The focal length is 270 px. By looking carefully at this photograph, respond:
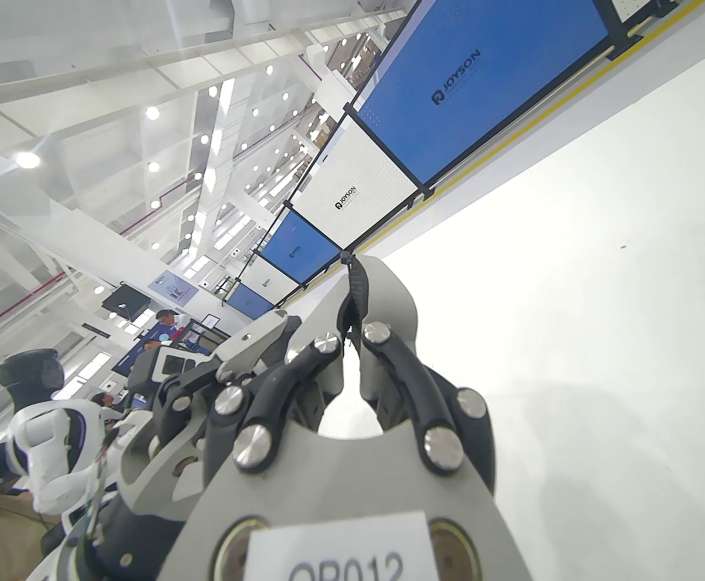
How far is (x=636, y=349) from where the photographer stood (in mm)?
161

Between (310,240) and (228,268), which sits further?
(228,268)

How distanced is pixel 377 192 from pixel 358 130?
0.62m

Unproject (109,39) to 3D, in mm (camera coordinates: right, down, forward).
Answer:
(-4470, -4278, 4355)

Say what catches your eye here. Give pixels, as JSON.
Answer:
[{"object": "zip tie", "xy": [345, 257]}]

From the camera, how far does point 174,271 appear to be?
4918 millimetres

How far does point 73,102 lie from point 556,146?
699.5cm

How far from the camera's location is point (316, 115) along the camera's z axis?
7257 millimetres

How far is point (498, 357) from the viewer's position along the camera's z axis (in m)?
0.23

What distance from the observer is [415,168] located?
2.33m

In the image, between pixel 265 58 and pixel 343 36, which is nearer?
pixel 265 58

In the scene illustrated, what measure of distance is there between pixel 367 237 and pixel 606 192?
2900 mm

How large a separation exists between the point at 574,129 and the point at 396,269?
1.53m

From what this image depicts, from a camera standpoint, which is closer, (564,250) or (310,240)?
(564,250)

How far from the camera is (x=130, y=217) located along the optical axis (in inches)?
254.88

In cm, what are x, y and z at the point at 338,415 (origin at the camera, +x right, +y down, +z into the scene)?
(-2.5, 20.0, 35.4)

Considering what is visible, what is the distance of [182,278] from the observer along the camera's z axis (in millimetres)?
4961

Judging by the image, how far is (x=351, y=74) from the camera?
7257mm
